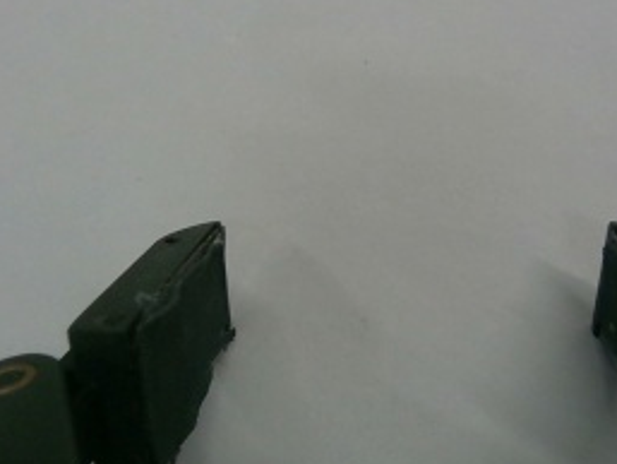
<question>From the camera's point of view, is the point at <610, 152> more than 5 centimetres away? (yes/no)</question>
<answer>yes</answer>
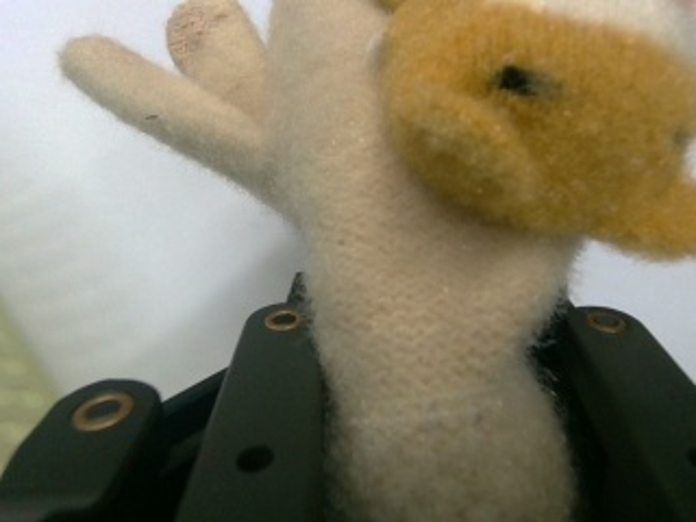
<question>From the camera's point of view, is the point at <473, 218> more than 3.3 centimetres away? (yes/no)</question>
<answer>yes</answer>
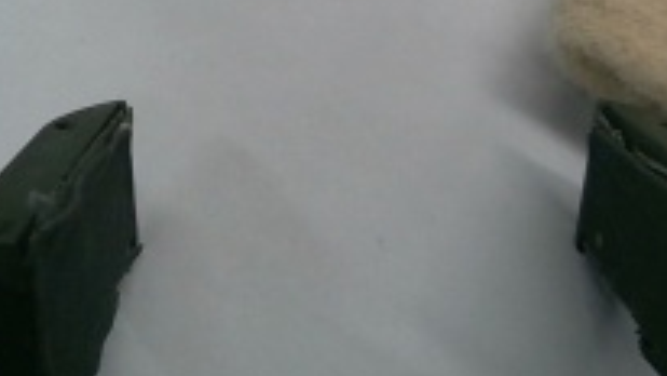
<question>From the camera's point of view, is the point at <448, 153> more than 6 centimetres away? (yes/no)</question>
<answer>yes</answer>
